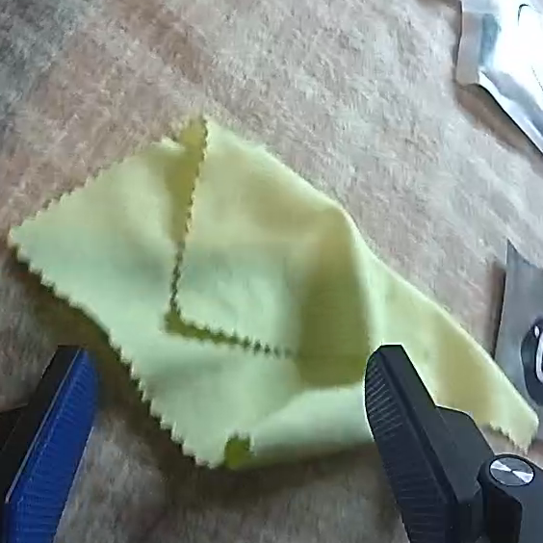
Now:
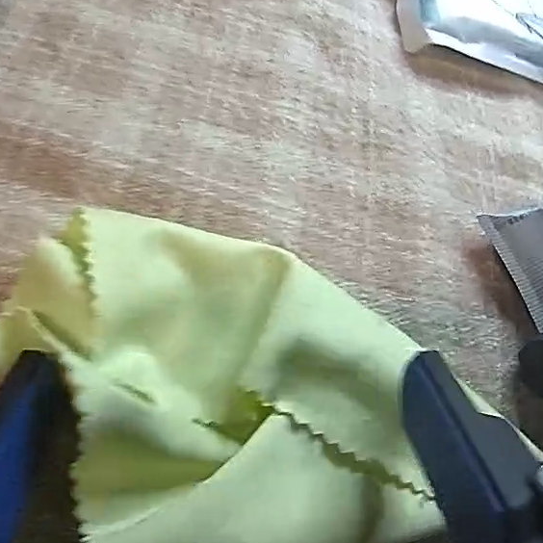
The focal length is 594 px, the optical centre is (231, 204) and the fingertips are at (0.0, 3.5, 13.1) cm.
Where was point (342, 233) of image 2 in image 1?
[376, 200]
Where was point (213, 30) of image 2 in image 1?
out of view
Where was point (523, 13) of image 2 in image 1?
out of view
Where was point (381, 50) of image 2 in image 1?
[438, 71]
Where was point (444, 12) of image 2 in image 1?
[495, 64]
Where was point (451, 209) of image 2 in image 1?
[450, 218]
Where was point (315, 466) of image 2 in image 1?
[334, 389]
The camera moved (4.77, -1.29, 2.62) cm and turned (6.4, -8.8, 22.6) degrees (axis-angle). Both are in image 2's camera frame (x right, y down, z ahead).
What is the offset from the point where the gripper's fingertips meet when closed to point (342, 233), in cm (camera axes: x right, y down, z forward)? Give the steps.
Same point in image 1: (376, 200)
Lens distortion: small
With the camera's turn undone = (376, 200) rotated by (-6.4, 8.8, -22.6) degrees = (475, 190)
Disparity in x = 475 - 342 = 133 px
Pixels from centre = 475 - 231 = 244 px
Depth = (focal length * move right - pixels from centre * move ahead) / disparity = (594 * 4.77 - 244 * 2.62) / 133 = (2833.38 - 639.28) / 133 = 2194.1 / 133 = 16.5 cm
Right of the camera = (x - centre x) * depth / focal length = (342 - 231) * 16.5 / 594 = 3.1 cm
Down from the camera = (y - centre y) * depth / focal length = (233 - 204) * 16.5 / 594 = 0.8 cm
From the fingertips = (right, down, depth) - fingertips = (3.1, 0.8, 16.5) - (0.0, 3.5, 13.1) = (3.1, -2.7, 3.4) cm
If I closed now, would that point be between the fingertips? no
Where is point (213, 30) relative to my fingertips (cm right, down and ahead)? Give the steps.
Same point in image 1: out of view, so can't triangulate
Depth by eye: about 20.1 cm
Right of the camera: about -0.6 cm
Down from the camera: about -6.1 cm
From the fingertips = (right, down, depth) - fingertips = (-0.6, -6.1, 20.1) - (0.0, 3.5, 13.1) = (-0.6, -9.6, 7.0) cm
If I closed now, would that point be between the fingertips? no
